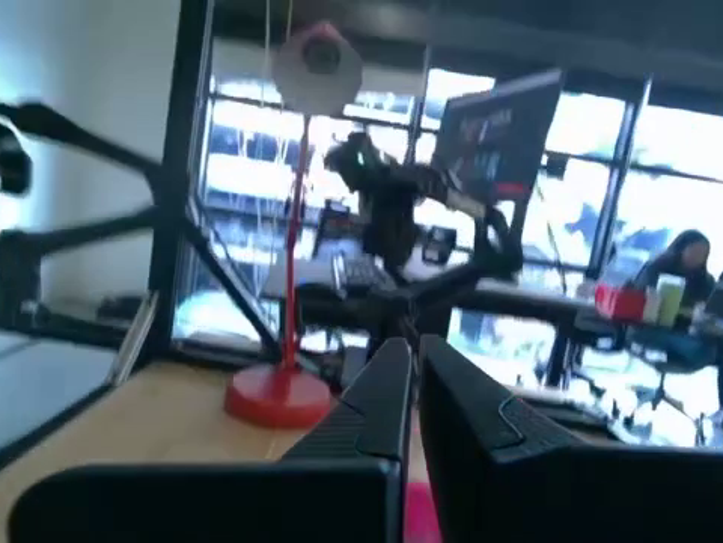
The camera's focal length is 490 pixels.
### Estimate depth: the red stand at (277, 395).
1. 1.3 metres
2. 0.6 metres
2

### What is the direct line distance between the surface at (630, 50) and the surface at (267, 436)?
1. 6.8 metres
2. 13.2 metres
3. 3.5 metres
3

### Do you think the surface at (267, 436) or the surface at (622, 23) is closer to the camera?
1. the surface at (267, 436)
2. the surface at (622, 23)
1

